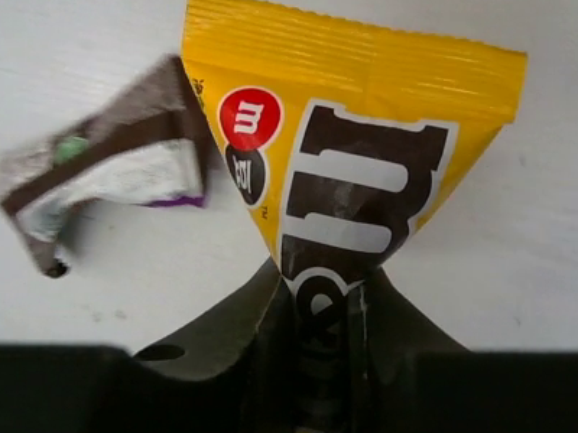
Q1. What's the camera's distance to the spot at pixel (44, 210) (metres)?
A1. Close to 0.242 m.

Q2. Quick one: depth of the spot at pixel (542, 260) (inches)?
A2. Its depth is about 7.9 in.

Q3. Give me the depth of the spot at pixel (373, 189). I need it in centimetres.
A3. Depth: 10.1 cm.

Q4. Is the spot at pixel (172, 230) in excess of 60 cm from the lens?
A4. no

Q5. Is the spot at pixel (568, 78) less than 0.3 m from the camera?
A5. yes

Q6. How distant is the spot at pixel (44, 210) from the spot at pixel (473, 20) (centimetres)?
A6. Roughly 18.3 cm.

